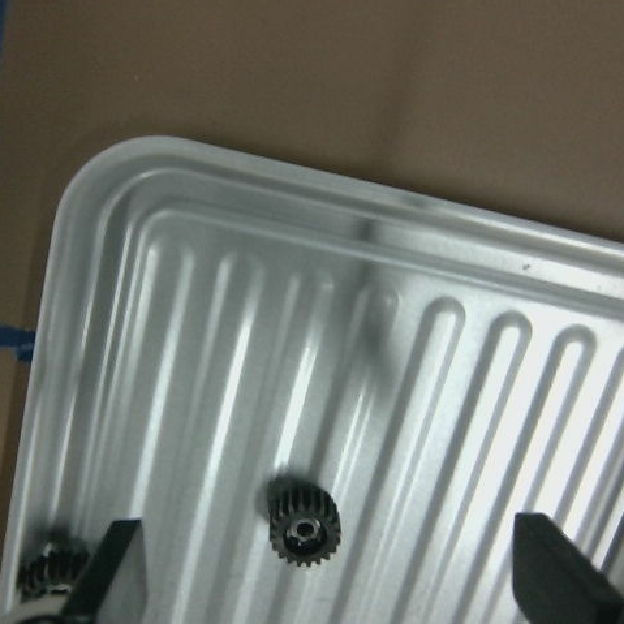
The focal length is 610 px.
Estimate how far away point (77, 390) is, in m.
0.177
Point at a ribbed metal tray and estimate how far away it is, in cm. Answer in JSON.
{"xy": [255, 318], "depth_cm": 17.5}
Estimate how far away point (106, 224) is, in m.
0.165
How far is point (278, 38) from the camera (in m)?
0.158
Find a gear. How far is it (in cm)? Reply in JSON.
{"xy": [305, 525], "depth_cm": 18.3}
